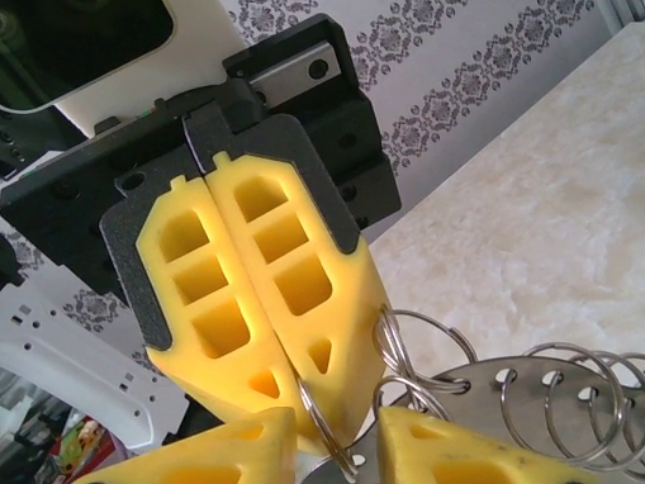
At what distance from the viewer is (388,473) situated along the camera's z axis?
0.252ft

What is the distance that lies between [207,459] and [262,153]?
0.231ft

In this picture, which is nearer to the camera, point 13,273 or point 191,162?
point 191,162

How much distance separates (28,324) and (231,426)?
0.40 m

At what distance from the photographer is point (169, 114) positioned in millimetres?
134

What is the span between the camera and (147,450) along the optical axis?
18.17 inches

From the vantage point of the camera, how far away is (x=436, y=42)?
0.71 meters

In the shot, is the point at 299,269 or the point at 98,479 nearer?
the point at 98,479

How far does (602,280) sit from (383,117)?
0.41 metres

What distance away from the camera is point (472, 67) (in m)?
0.74

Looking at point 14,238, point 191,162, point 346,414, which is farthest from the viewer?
point 14,238

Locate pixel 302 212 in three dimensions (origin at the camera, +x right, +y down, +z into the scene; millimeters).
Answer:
(-4, -7, 110)

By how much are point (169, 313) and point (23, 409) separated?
1.46 meters

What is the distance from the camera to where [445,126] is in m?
0.77

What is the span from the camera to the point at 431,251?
0.65 m

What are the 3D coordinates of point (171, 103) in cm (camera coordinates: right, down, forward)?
(-4.2, -3.9, 14.0)

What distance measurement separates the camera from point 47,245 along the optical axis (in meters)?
0.14

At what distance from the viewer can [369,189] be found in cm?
16.6

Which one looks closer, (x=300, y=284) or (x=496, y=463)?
(x=496, y=463)

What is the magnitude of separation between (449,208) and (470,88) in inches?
8.02

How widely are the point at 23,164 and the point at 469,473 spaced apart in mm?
231

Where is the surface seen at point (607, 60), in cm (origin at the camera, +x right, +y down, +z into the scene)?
(39.5, -25.2, 67.5)

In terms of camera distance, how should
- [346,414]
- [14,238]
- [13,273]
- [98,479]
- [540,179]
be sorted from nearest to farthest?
[98,479], [346,414], [13,273], [540,179], [14,238]
